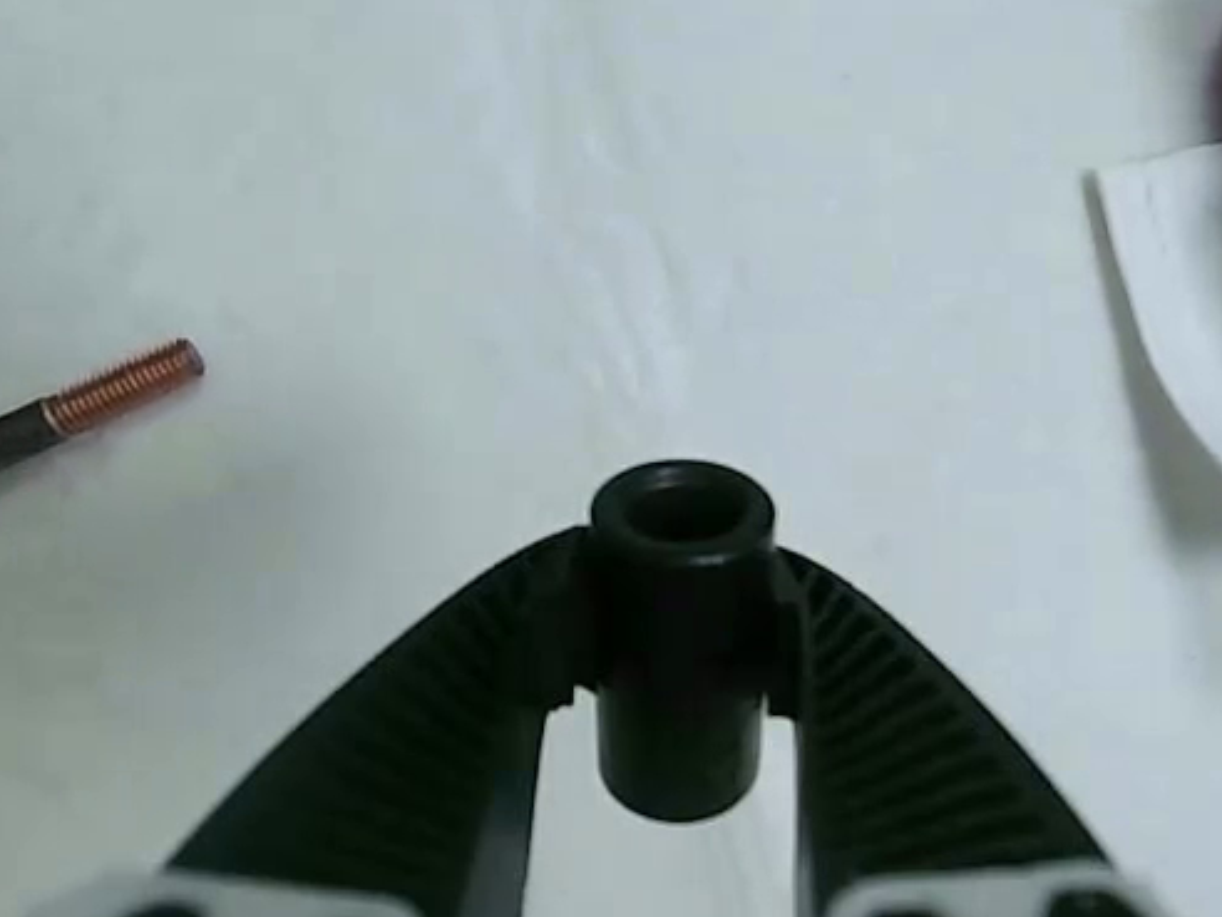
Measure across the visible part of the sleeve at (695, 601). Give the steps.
True span ≈ 4.4 cm
Edges: (692, 460), (700, 818)
Span in pixels = √((700 − 692)² + (818 − 460)²) = 358 px
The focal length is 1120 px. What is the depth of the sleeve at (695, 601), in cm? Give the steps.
Distance from the camera = focal length × true span ÷ span in pixels = 1120 × 4.4 ÷ 358 = 13.8 cm
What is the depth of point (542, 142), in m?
0.244
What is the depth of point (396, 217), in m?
0.240
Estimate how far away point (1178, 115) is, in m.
0.253
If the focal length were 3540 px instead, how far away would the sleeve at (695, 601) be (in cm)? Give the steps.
Distance from the camera = focal length × true span ÷ span in pixels = 3540 × 4.4 ÷ 358 = 43.5 cm
